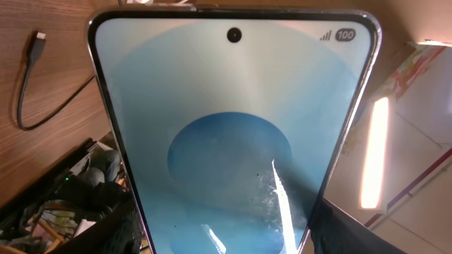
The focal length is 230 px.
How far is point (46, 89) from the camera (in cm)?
30.4
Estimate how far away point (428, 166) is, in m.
2.352
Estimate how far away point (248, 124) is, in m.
0.065
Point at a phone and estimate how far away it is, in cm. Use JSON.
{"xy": [231, 84], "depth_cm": 6.0}
